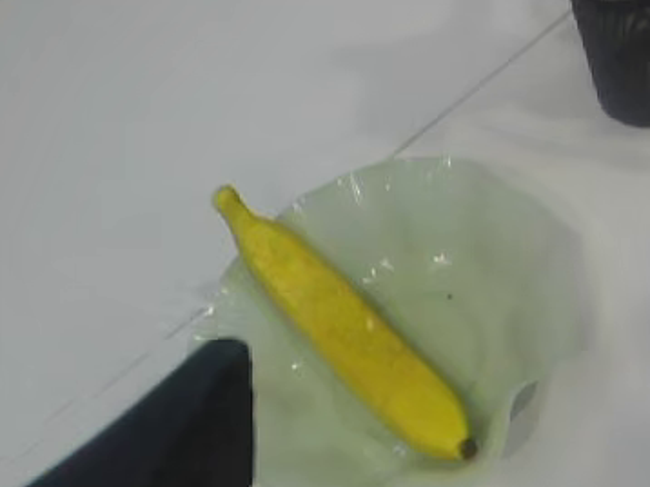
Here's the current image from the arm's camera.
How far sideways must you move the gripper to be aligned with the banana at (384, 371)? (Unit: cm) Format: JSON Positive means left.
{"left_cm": 4.1}
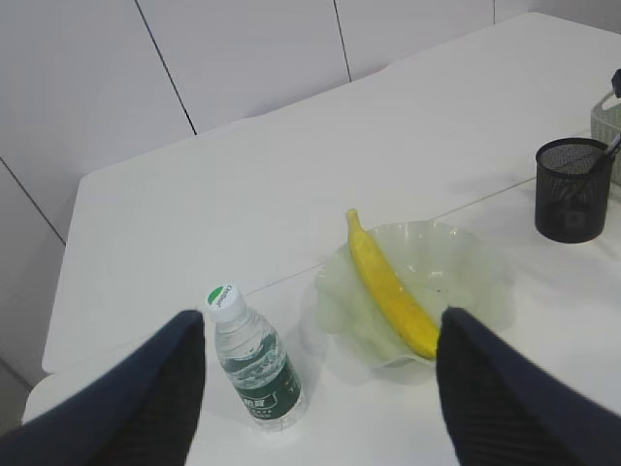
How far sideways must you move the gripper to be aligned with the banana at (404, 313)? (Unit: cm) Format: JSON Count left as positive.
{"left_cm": -9.7}
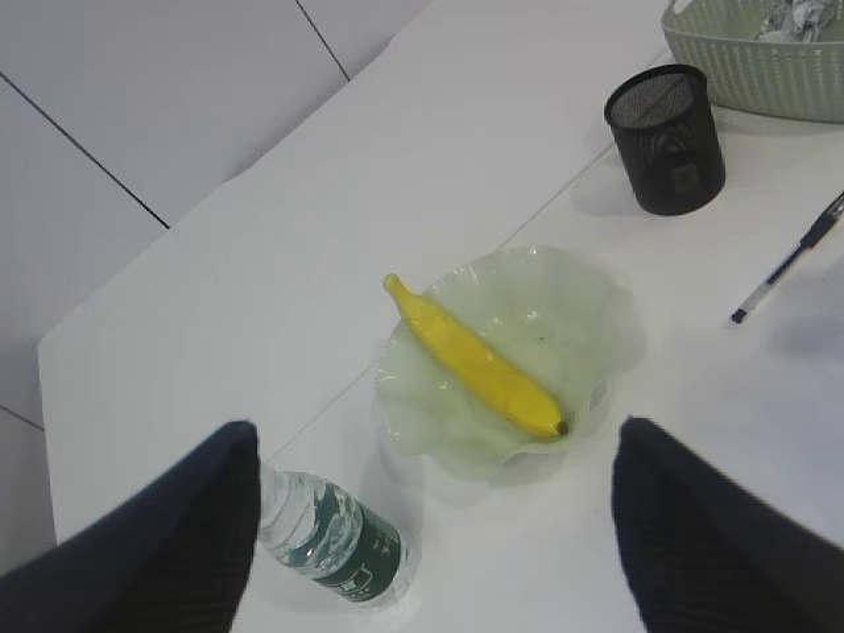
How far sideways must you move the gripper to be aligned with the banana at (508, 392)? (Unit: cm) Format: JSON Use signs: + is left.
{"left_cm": -6.3}
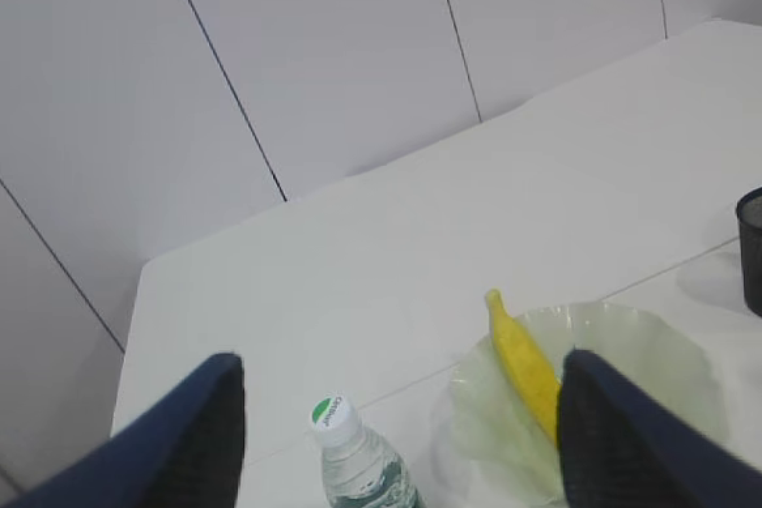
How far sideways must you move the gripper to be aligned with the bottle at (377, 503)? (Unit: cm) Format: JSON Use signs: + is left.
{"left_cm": 1.1}
